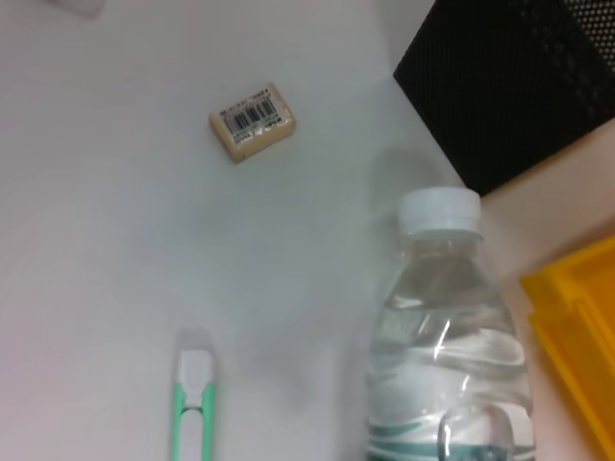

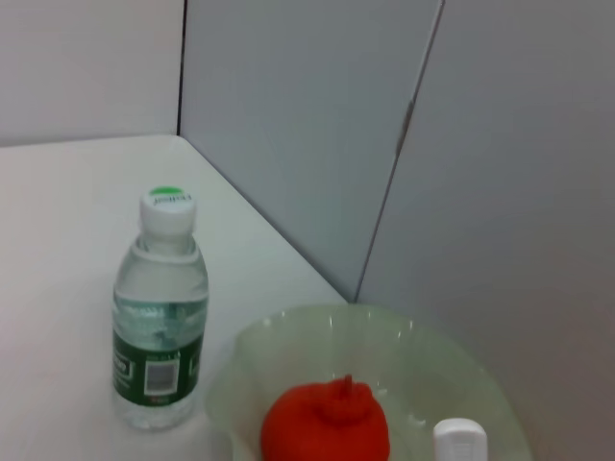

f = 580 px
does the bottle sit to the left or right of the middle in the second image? Left.
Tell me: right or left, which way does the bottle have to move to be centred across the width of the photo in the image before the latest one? Left.
